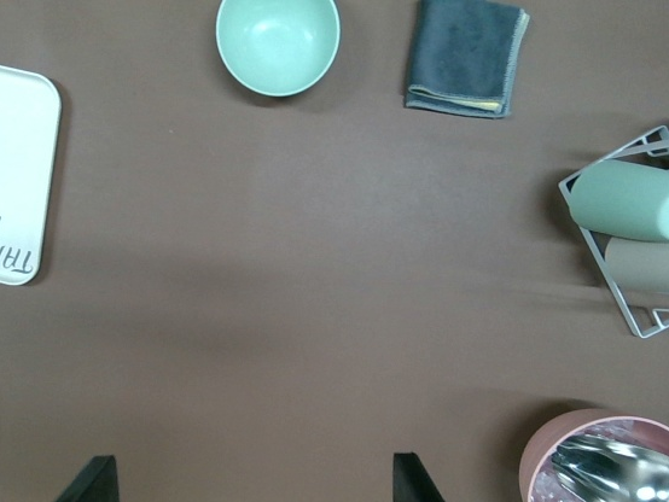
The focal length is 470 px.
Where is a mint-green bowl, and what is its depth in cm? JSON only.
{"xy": [278, 45], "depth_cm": 54.8}
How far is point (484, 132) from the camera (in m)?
0.563
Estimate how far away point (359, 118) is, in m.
0.567
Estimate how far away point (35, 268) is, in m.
0.606
